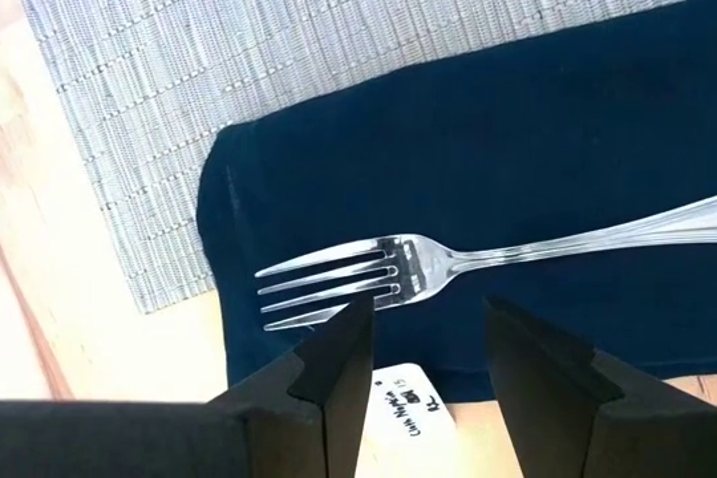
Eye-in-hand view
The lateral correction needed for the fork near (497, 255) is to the right.
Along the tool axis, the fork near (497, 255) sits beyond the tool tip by fifty-three millimetres.
